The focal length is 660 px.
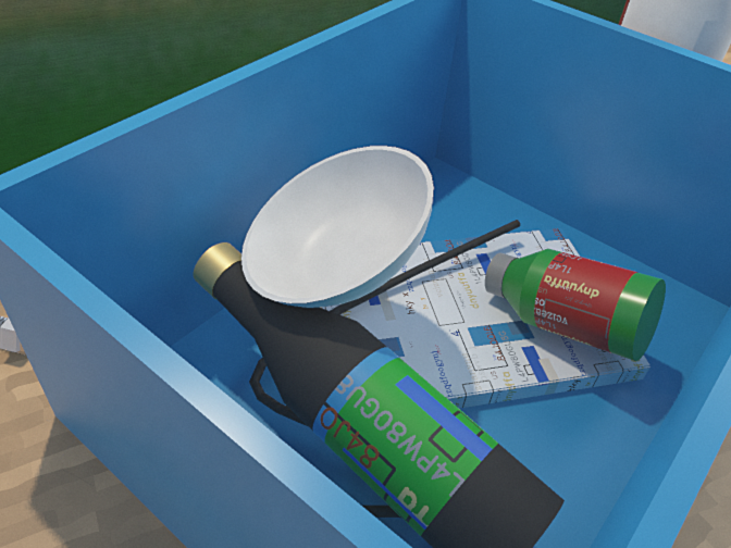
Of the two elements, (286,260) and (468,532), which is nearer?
(468,532)

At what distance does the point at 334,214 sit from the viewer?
0.409 m

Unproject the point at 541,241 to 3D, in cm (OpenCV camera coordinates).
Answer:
(14.0, -2.6, 52.4)

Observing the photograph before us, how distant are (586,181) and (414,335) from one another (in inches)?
8.02

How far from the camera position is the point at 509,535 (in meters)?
0.292

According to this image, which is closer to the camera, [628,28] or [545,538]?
[545,538]

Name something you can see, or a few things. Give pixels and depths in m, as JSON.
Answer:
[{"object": "bottle", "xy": [581, 299], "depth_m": 0.407}, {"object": "bowl", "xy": [339, 227], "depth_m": 0.405}]

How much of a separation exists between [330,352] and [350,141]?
211 millimetres

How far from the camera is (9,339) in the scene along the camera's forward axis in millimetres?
419

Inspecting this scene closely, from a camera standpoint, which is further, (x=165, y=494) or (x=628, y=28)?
(x=628, y=28)

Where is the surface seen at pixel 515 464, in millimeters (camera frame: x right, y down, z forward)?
(72, 92, 316)

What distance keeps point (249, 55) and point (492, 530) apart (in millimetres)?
701

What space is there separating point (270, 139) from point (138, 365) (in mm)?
218

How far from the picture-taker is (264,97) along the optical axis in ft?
1.294

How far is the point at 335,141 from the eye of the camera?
477 mm

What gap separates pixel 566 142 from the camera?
0.524m

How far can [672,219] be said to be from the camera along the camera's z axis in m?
0.499

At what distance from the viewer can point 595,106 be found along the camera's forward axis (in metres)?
0.492
